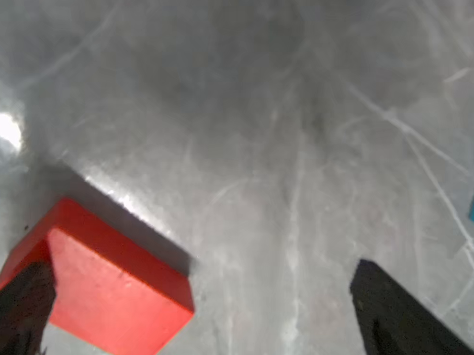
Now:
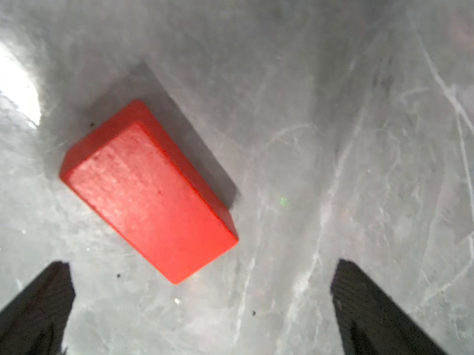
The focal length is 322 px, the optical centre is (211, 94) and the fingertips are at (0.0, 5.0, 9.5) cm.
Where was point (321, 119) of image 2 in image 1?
[259, 171]
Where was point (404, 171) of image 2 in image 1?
[366, 201]
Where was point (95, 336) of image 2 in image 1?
out of view
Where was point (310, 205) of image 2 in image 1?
[274, 255]
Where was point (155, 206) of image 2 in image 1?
[97, 299]
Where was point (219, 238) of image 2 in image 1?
[172, 315]
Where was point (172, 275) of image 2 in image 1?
out of view
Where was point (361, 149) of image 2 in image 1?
[311, 189]
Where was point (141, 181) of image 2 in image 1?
[76, 276]
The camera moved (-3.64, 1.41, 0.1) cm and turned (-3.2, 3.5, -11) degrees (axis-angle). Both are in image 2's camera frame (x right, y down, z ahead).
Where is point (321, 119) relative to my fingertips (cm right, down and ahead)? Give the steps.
Same point in image 1: (259, 171)
Lens distortion: small
With the camera's turn undone = (259, 171) rotated by (3.2, -3.5, 11) degrees = (225, 158)
Shift in x = 225 − 321 = -96 px
Pixels from centre = 225 − 211 = 14 px
Depth = (focal length × move right − pixels from centre × move ahead) / shift = (322 × (-3.64) − 14 × 0.1) / (-96) = (-1172.08 − 1.4) / (-96) = -1173.48 / (-96) = 12.2 cm
Right of the camera = (x − centre x) × depth / focal length = (321 − 211) × 12.2 / 322 = 4.2 cm
Down from the camera = (y − centre y) × depth / focal length = (119 − 94) × 12.2 / 322 = 0.9 cm
Offset = (right, down, depth) − fingertips = (4.2, 0.9, 12.2) − (0.0, 5.0, 9.5) = (4.2, -4.1, 2.7) cm
Between the fingers? no
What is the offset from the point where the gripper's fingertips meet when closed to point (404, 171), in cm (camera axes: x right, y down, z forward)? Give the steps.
Same point in image 1: (366, 201)
Lens distortion: small
With the camera's turn undone = (366, 201) rotated by (3.2, -3.5, 11) degrees = (320, 204)
Shift in x = 320 − 404 = -84 px
Pixels from centre = 320 − 211 = 109 px
Depth = (focal length × move right − pixels from centre × move ahead) / shift = (322 × (-3.64) − 109 × 0.1) / (-84) = (-1172.08 − 10.9) / (-84) = -1182.98 / (-84) = 14.1 cm
Right of the camera = (x − centre x) × depth / focal length = (404 − 211) × 14.1 / 322 = 8.5 cm
Down from the camera = (y − centre y) × depth / focal length = (171 − 94) × 14.1 / 322 = 3.4 cm
Offset = (right, down, depth) − fingertips = (8.5, 3.4, 14.1) − (0.0, 5.0, 9.5) = (8.5, -1.6, 4.6) cm
Between the fingers? no
